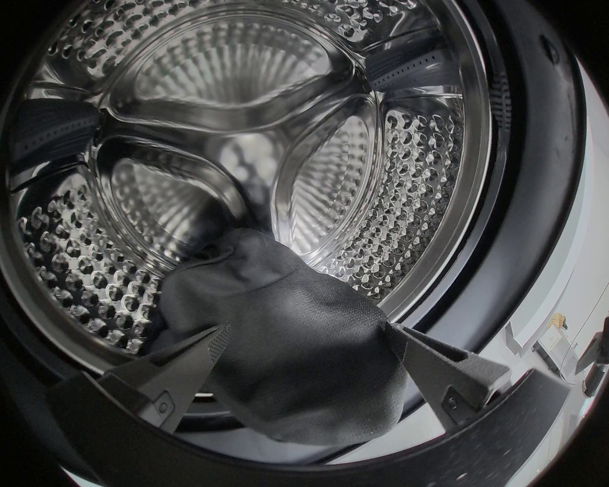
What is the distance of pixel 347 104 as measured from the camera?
21.5 cm

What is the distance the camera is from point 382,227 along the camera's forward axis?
0.304 m

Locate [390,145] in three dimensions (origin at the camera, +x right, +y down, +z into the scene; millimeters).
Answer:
(161, -182, 257)

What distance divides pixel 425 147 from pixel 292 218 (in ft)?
0.838

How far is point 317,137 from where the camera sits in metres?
0.231

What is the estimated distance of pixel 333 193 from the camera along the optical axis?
31.7 cm

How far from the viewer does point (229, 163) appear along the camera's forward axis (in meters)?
0.203

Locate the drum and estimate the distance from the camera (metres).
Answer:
(240,126), 0.178 metres

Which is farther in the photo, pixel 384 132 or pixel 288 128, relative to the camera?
pixel 384 132

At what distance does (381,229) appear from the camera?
0.305 m

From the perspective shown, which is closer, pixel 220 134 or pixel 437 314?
pixel 220 134

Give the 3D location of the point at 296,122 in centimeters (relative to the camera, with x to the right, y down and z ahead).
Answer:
(-1.2, -17.1, 20.3)

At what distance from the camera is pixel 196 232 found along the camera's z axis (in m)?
0.241

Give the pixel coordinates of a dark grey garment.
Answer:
[299, 356]

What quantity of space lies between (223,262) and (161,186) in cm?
17.0

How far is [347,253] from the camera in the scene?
353 mm

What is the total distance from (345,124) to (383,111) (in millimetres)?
83

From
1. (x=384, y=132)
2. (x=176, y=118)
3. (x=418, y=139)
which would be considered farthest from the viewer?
(x=384, y=132)

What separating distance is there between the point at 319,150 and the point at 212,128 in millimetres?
165
